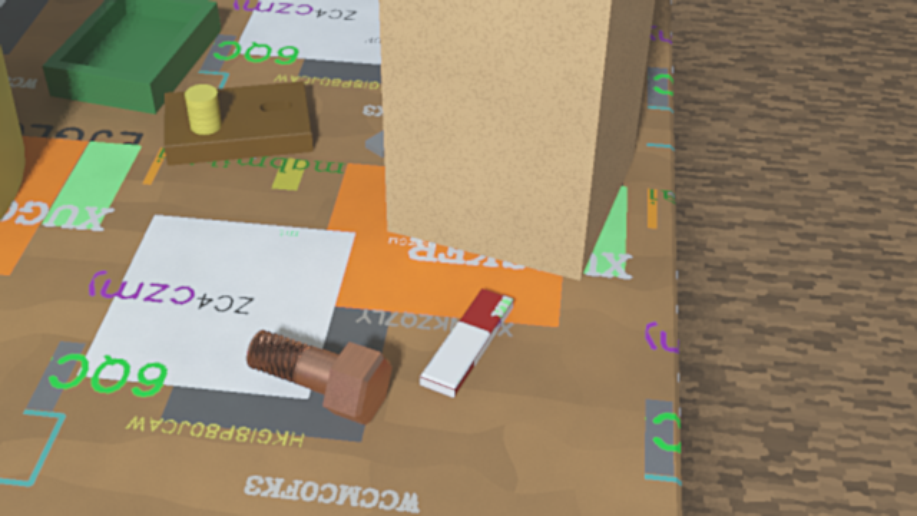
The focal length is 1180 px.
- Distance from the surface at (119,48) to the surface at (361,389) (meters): 0.283
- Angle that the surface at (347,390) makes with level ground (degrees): 60
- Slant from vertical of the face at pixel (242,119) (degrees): 90
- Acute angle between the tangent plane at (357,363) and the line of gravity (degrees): 90
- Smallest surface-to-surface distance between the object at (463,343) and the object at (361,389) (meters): 0.012
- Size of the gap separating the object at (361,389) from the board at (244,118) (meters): 0.129
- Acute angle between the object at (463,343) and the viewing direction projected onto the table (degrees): 26
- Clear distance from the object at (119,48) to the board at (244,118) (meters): 0.005
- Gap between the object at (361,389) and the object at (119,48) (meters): 0.177
